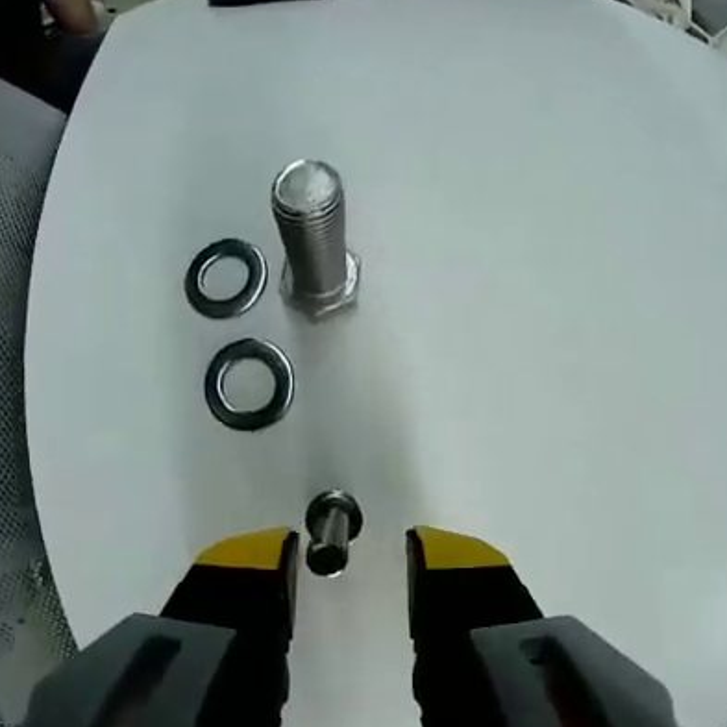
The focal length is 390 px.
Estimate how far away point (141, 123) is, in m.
0.19
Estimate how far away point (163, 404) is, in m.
0.15
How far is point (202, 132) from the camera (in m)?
0.18
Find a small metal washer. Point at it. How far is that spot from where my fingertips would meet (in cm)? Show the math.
Where the fingertips would meet: pixel (372, 519), depth ~ 12.8 cm
Small metal washer: pixel (219, 308), depth ~ 15.6 cm
Ahead = object depth - fingertip depth = 15.6 - 12.8 = 2.8 cm
Right of the fingertips ~ -6.1 cm
Down from the fingertips ~ -7.7 cm
Distance = sqrt(ahead**2 + right**2 + down**2) = sqrt(2.8**2 + (-6.1)**2 + (-7.7)**2) = 10.2 cm
